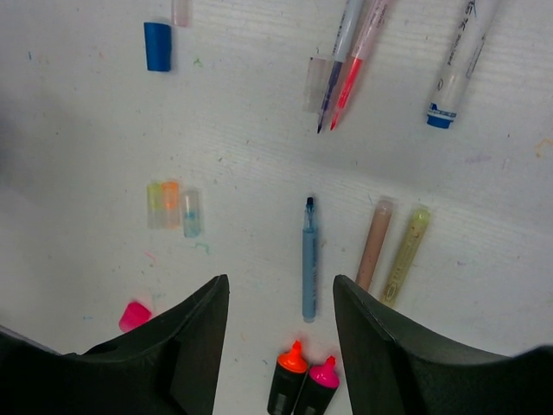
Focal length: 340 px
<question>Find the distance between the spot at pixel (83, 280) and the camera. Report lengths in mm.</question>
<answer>360</answer>
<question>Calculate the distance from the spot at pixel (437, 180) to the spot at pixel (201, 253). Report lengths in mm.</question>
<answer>196</answer>
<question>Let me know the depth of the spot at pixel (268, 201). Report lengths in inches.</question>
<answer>10.2</answer>
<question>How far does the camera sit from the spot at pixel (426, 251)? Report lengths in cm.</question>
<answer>23.5</answer>
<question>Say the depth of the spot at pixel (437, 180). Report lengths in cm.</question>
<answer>21.6</answer>
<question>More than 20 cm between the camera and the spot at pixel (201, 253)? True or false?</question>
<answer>True.</answer>
